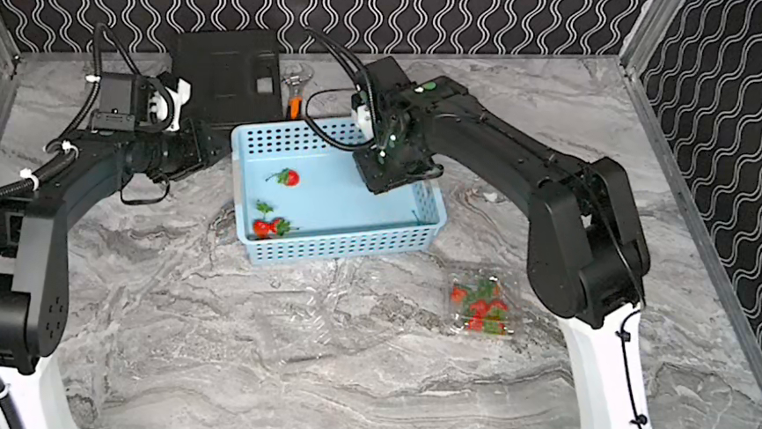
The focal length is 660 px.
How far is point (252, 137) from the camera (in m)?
1.03
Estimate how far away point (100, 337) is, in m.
0.90
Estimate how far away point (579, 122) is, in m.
1.14
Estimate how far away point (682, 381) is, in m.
0.86
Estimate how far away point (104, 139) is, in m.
0.74
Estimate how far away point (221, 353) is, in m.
0.88
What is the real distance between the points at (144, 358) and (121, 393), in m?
0.05
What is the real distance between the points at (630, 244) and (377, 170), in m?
0.36
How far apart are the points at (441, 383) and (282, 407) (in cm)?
21.0
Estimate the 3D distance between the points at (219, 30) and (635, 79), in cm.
80.4
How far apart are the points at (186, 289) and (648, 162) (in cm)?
77.1
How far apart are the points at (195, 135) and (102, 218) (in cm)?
25.0
